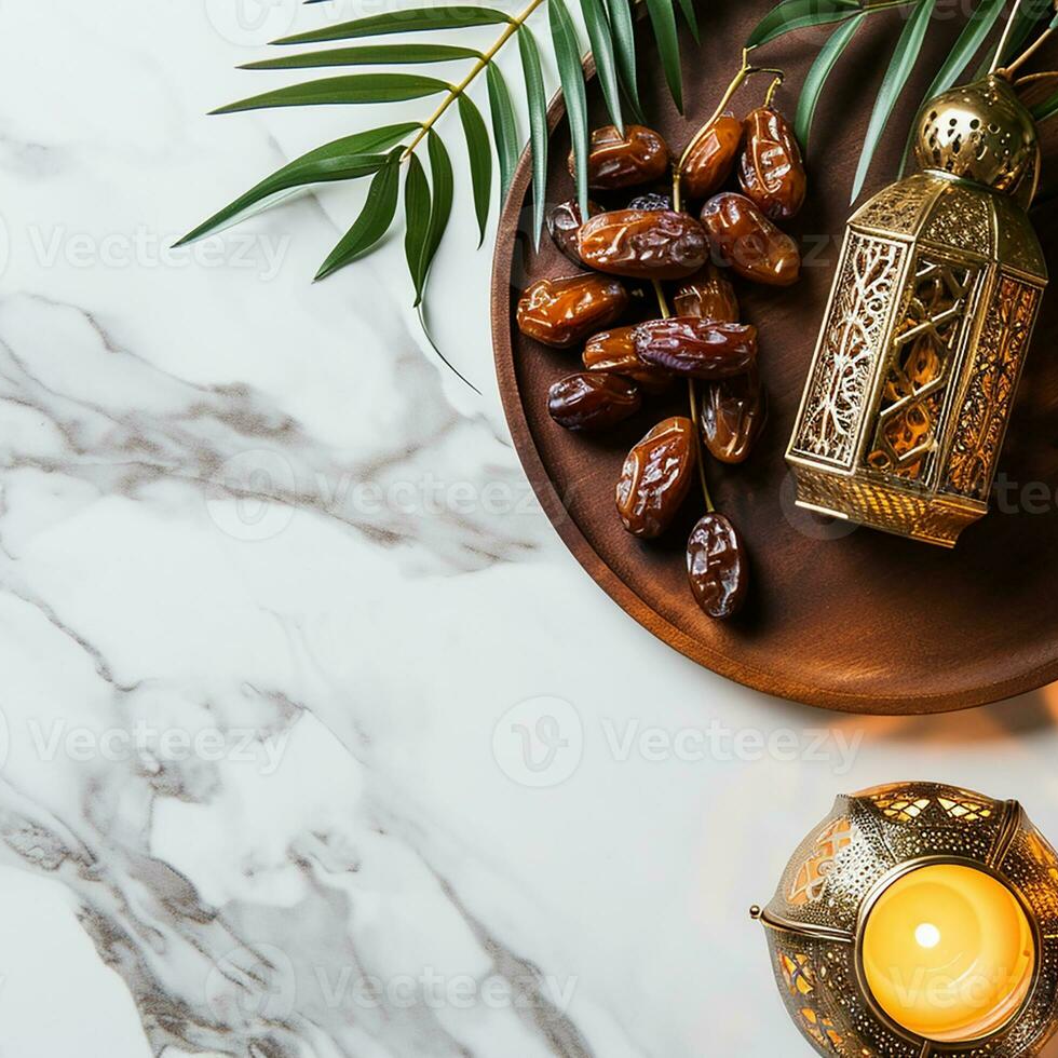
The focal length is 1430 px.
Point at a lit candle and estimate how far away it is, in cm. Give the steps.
Pixel: (947, 952)
Edge pixels: (911, 871), (986, 1034)
Apparent size = sqrt((986 - 911)^2 + (1034 - 871)^2) = 179 px
True size: about 5.2 cm
Distance from the camera = focal length * true size / apparent size = 1430 * 5.2 / 179 = 41.5 cm
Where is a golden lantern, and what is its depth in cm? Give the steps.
Pixel: (926, 328)
Edge pixels: (872, 526), (993, 75)
Apparent size = sqrt((993 - 872)^2 + (526 - 75)^2) = 467 px
True size: about 13.4 cm
Distance from the camera = focal length * true size / apparent size = 1430 * 13.4 / 467 = 41.0 cm
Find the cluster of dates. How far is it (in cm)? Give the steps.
Pixel: (689, 325)
Edge pixels: (699, 601), (717, 116)
Apparent size = sqrt((717 - 699)^2 + (601 - 116)^2) = 485 px
True size: about 15.1 cm
Distance from the camera = focal length * true size / apparent size = 1430 * 15.1 / 485 = 44.5 cm
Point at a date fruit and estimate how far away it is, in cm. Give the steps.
Pixel: (645, 243)
Edge pixels: (579, 240), (709, 246)
Apparent size = sqrt((709 - 579)^2 + (246 - 240)^2) = 130 px
True size: about 4.0 cm
Distance from the camera = focal length * true size / apparent size = 1430 * 4.0 / 130 = 44.0 cm
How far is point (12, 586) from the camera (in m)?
0.49
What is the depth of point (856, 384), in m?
0.41
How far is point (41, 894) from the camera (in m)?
0.48
